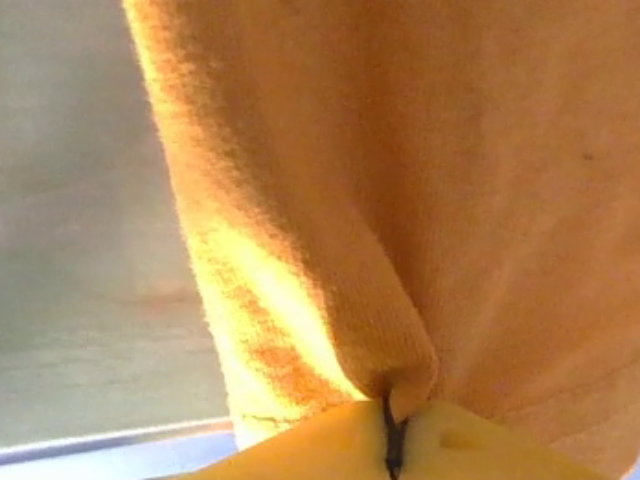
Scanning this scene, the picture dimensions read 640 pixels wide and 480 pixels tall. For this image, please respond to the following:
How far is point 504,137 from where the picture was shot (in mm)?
89

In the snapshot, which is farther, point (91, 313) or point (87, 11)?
point (91, 313)

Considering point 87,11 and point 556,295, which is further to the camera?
point 556,295

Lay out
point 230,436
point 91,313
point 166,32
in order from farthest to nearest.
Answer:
point 230,436
point 91,313
point 166,32

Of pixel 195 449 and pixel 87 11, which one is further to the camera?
pixel 195 449

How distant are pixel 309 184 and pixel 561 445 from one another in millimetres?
66

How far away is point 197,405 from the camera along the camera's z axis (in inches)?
4.38

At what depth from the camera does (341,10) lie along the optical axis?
78 millimetres

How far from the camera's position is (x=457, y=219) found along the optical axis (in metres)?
0.092

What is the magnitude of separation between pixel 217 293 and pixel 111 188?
1.9cm

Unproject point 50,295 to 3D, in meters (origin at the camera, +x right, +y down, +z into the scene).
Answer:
(-0.033, 0.007, 0.094)

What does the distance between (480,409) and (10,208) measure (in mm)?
71

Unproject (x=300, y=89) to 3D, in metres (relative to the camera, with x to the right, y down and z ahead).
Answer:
(-0.002, -0.017, 0.081)

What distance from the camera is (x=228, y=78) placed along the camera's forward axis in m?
0.077

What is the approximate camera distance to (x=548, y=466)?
74 mm

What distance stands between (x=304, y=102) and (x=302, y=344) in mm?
33

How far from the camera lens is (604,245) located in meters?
0.105

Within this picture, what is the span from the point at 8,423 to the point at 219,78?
0.059 meters

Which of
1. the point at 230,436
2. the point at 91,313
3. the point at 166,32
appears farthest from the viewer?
the point at 230,436

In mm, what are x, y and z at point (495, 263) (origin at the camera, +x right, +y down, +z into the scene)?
(24, 3, 99)

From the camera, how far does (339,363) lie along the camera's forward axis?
9.4cm

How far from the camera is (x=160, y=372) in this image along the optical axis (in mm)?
106

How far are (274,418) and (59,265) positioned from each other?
0.119ft
